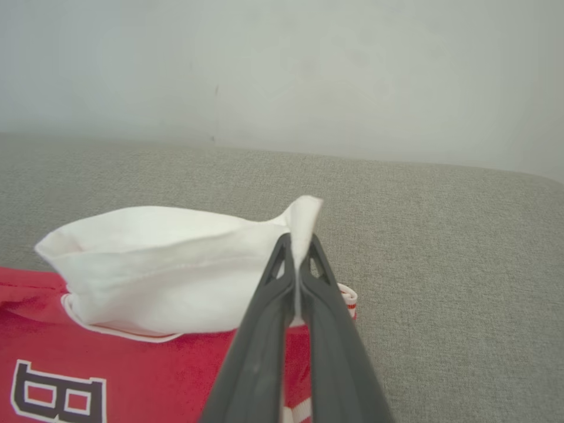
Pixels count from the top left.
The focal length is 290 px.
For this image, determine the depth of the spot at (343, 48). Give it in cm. About 40.7 cm.
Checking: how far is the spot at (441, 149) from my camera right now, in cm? Maybe 46.6 cm.
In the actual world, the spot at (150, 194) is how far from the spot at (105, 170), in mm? 84 mm
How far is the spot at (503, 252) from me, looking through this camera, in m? Roughly 0.227 m from the viewpoint.
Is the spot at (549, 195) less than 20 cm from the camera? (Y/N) N.
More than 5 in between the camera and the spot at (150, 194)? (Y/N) Y.
